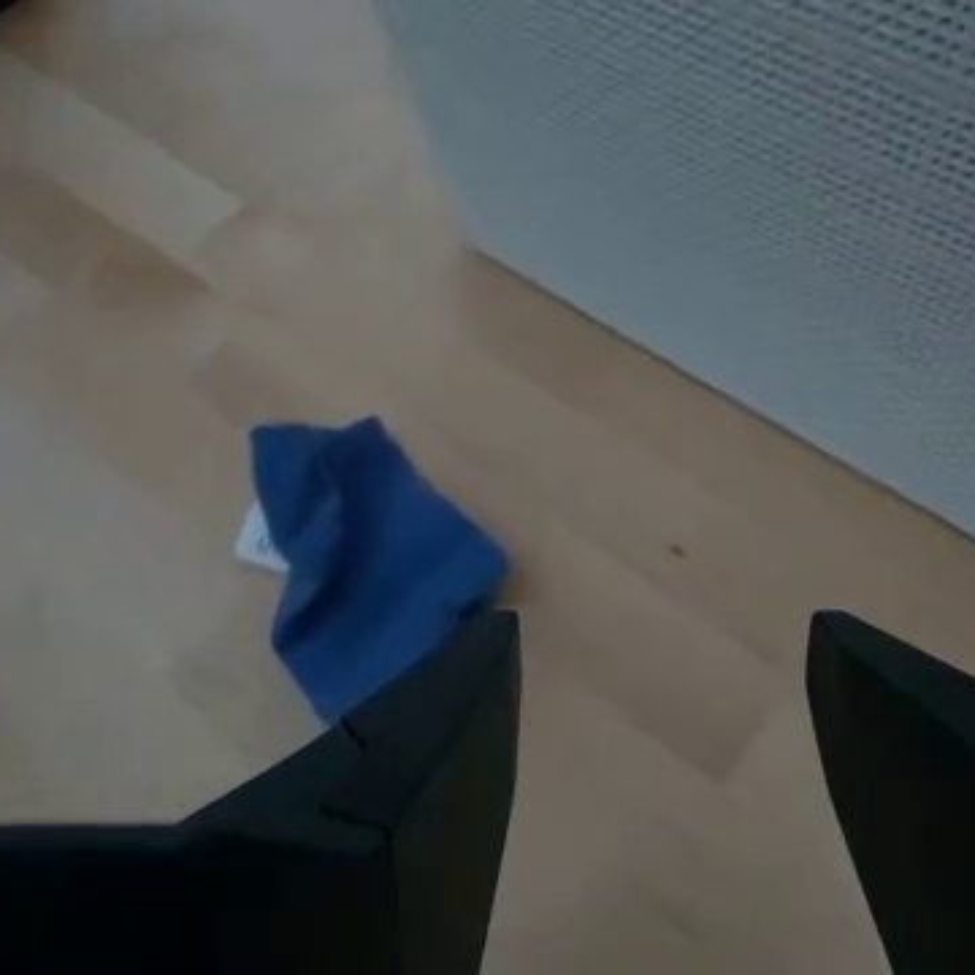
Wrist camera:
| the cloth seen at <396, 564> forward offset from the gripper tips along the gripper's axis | 182 mm |
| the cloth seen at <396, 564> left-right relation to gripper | left |
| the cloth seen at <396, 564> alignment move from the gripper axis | 74 mm left, then 75 mm down |
